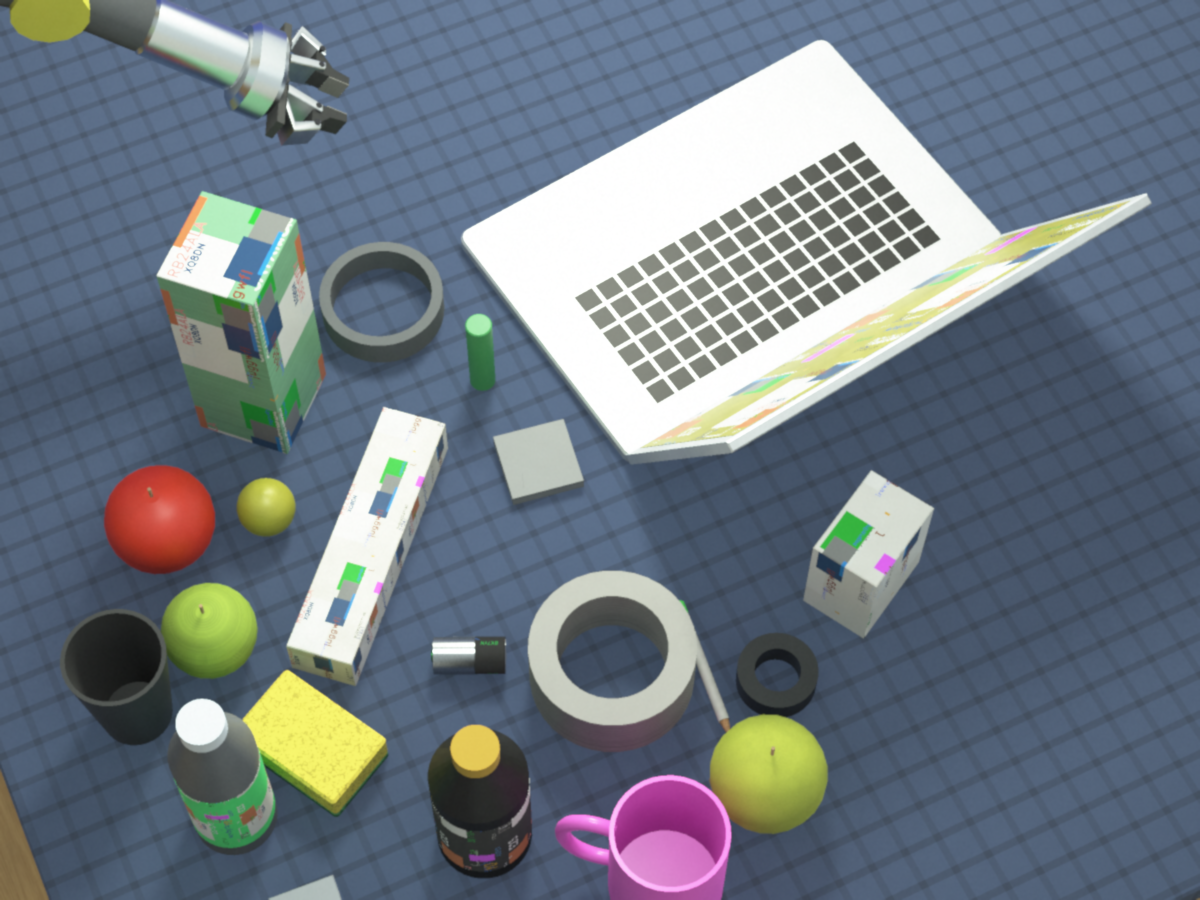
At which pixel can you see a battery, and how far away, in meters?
[469,655], 1.600 meters

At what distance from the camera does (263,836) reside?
1552 millimetres

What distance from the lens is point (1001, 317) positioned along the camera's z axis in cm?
176.4

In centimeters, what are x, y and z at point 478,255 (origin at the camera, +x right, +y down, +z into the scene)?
(-9.3, -14.8, 177.4)

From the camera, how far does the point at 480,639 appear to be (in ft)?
5.271

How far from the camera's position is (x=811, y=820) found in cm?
156.9

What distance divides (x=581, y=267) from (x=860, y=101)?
0.271 metres

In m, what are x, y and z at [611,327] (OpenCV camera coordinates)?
(0.009, -0.092, 1.744)

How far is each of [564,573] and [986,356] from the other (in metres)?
0.363

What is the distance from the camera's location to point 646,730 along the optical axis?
5.154ft

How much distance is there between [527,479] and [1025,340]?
393 millimetres

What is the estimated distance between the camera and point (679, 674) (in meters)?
1.568

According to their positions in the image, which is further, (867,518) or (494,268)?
(494,268)

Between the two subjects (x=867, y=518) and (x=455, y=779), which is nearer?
(x=455, y=779)

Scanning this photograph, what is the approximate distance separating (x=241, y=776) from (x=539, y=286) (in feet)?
1.577

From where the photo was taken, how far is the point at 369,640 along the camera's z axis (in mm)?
1618

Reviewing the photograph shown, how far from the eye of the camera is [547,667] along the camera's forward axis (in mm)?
1570
